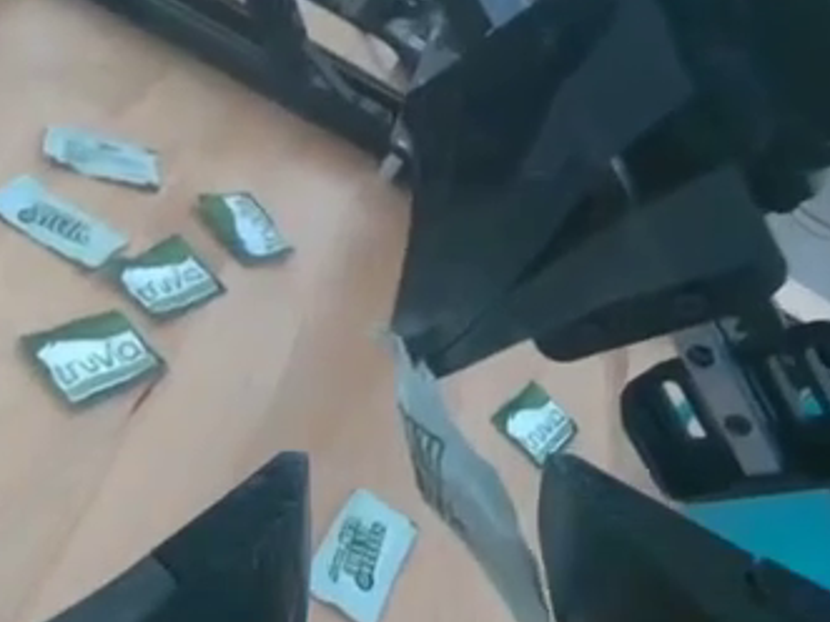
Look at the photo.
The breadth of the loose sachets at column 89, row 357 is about 47 millimetres.
